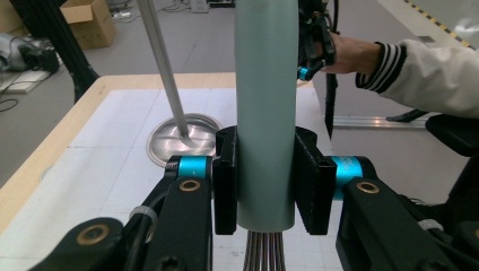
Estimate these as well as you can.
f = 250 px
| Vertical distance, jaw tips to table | 0.250 m |
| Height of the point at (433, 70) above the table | 0.135 m |
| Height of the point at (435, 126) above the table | 0.044 m |
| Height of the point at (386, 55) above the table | 0.150 m |
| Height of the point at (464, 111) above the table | 0.078 m |
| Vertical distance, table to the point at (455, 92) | 0.107 m |
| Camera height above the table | 0.335 m |
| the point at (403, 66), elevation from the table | 0.137 m |
